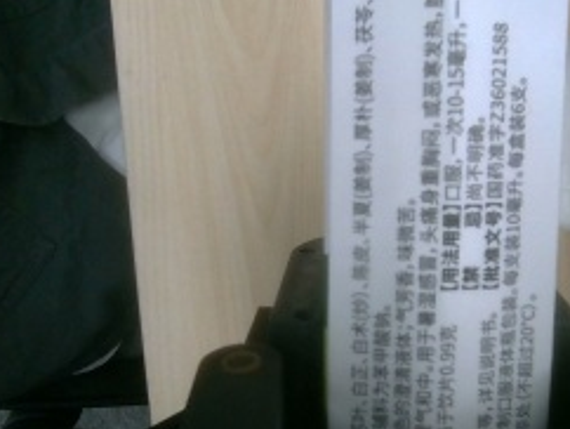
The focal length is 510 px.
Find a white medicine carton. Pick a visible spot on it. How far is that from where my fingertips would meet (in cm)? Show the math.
Where the fingertips would meet: pixel (395, 272), depth: about 11.2 cm
White medicine carton: pixel (446, 196), depth: about 6.7 cm
Ahead = object depth - fingertip depth = 6.7 - 11.2 = -4.5 cm
Right of the fingertips: about 0.3 cm
Down from the fingertips: about -1.2 cm
Distance = sqrt(ahead^2 + right^2 + down^2) = sqrt((-4.5)^2 + 0.3^2 + (-1.2)^2) = 4.7 cm
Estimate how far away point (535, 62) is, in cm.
6.6
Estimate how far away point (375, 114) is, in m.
0.07
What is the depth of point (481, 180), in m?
0.07
